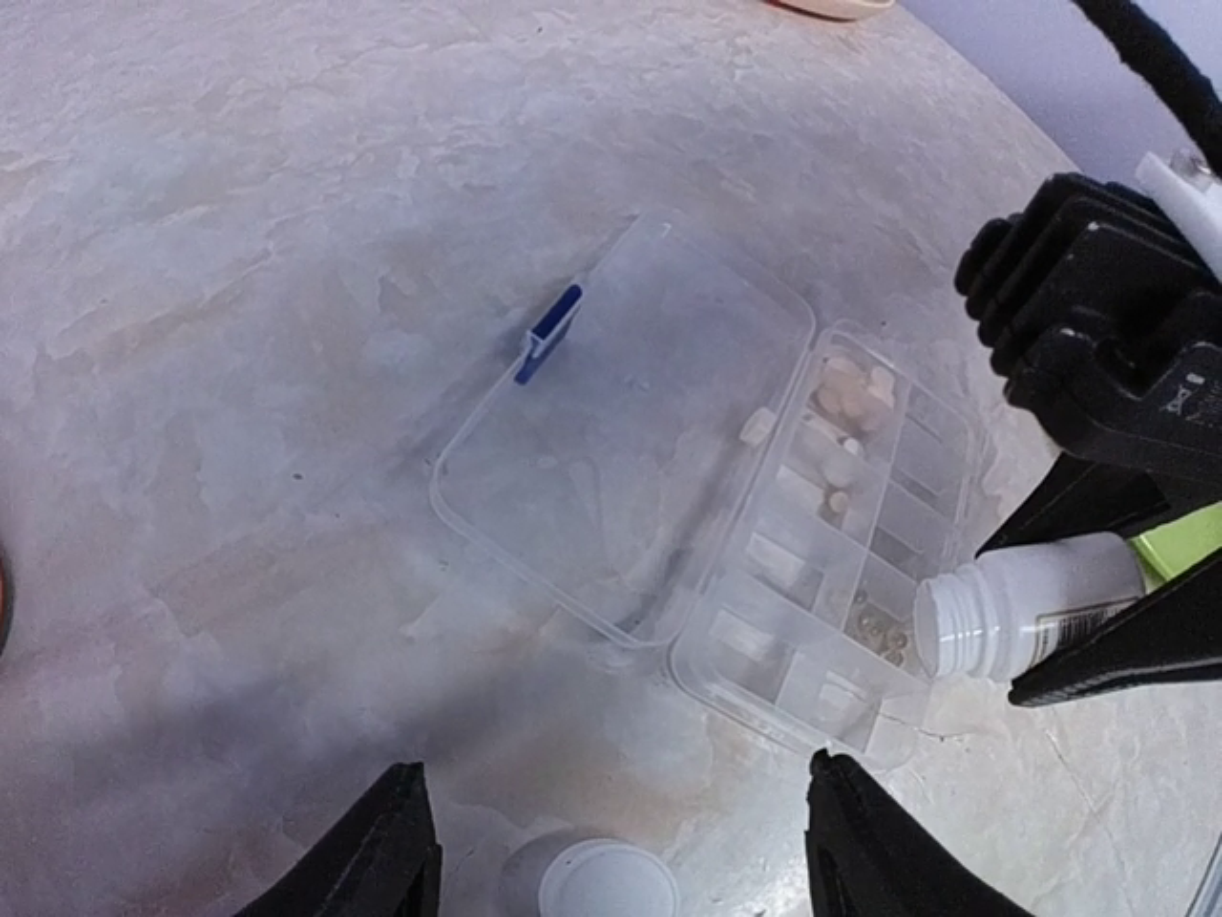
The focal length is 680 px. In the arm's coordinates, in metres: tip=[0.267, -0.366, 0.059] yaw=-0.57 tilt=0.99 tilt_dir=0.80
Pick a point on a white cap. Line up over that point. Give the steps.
White cap: pixel (600, 877)
Going straight down, the gripper lands at: (554, 796)
Gap right in the picture ≈ 0.010 m
Gap up in the picture ≈ -0.020 m
Picture right, in the arm's axes = (cos(yaw), sin(yaw)) = (cos(-0.57), sin(-0.57)) = (0.842, -0.540)
Picture up, in the arm's axes = (-sin(yaw), cos(yaw)) = (0.540, 0.842)
Move = gap right · picture right + gap up · picture up = 0.010 · (0.842, -0.540) + (-0.020) · (0.540, 0.842) = (-0.002, -0.022) m
Target = tip + move = (0.267, -0.366) + (-0.002, -0.022) = (0.265, -0.388) m
Length of the move = √((-0.002)² + (-0.022)²) = 0.022 m
Lined up to begin with (within 0.02 m)? 0.022 ≥ 0.02, so no
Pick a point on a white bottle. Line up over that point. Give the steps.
White bottle: pixel (990, 619)
Going straight down, the gripper lands at: (554, 796)
Gap right in the picture ≈ 0.090 m
Gap up in the picture ≈ 0.030 m
Picture right, in the arm's axes = (cos(yaw), sin(yaw)) = (cos(-0.57), sin(-0.57)) = (0.842, -0.540)
Picture up, in the arm's axes = (-sin(yaw), cos(yaw)) = (0.540, 0.842)
Move = gap right · picture right + gap up · picture up = 0.090 · (0.842, -0.540) + 0.030 · (0.540, 0.842) = (0.092, -0.023) m
Target = tip + move = (0.267, -0.366) + (0.092, -0.023) = (0.359, -0.389) m
Length of the move = √(0.092² + (-0.023)²) = 0.095 m
Lined up to begin with (within 0.02 m)? 0.095 ≥ 0.02, so no
